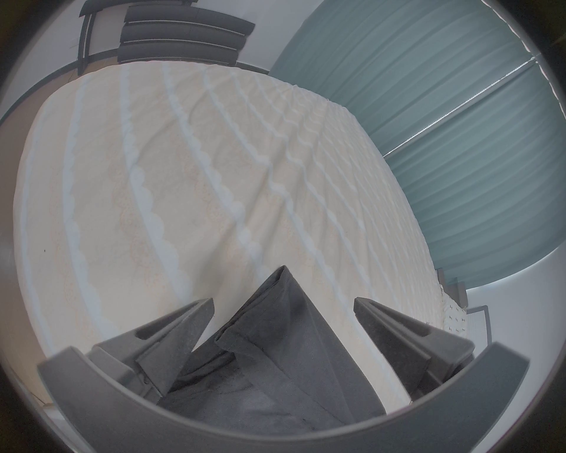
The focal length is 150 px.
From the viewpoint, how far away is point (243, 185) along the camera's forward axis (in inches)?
7.03

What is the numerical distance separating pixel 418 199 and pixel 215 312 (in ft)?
5.331

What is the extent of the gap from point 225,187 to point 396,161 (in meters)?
1.497

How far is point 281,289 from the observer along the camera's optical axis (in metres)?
0.149

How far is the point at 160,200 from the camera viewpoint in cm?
12.1

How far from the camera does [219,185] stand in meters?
0.161

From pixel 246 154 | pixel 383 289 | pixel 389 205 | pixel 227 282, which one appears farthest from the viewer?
pixel 389 205

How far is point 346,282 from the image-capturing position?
0.726 ft

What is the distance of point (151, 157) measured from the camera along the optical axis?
0.125 meters

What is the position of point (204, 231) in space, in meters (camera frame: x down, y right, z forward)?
(0.005, -0.073, 0.135)

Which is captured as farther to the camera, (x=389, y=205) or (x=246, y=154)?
(x=389, y=205)

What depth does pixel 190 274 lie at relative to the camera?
116mm

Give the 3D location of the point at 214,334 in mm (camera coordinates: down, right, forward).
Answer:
(91, -57, 106)

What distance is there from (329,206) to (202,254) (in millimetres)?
214

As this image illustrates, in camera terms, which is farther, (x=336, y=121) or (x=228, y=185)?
(x=336, y=121)

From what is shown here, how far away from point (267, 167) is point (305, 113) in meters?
0.322

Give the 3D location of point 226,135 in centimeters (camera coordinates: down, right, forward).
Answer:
(-13.4, -8.2, 19.8)

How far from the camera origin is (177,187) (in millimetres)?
134

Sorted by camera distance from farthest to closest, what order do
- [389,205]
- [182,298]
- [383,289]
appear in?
[389,205]
[383,289]
[182,298]

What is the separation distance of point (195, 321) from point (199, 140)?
0.661 feet

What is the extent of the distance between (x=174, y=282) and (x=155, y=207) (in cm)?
7.1

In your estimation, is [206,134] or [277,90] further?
[277,90]

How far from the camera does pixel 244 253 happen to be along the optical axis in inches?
5.91
